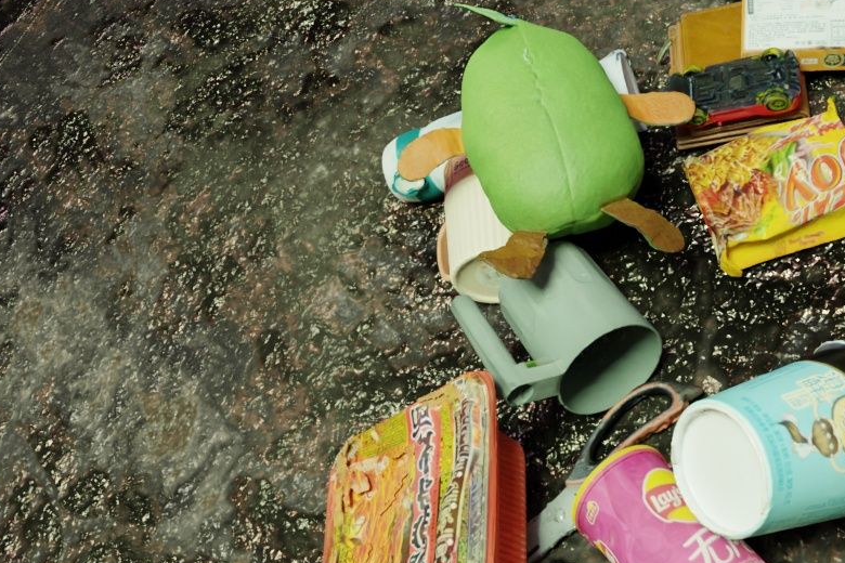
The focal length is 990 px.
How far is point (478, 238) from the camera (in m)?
0.762
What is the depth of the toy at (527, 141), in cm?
73.3
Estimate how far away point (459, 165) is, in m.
0.804
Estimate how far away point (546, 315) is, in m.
0.667
